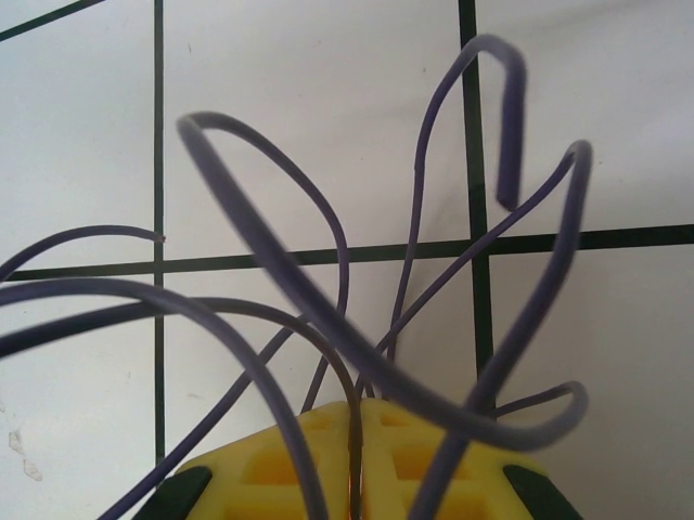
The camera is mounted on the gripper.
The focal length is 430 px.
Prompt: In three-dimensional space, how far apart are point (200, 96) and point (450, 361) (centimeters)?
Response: 10.9 centimeters

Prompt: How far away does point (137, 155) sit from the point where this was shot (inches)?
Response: 5.7 inches

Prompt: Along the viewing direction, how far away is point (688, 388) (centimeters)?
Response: 8.4 centimeters

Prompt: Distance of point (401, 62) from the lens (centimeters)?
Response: 11.0 centimeters

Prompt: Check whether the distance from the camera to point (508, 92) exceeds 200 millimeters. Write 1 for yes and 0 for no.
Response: 0

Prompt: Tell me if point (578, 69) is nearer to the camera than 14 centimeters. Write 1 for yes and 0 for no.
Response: 1

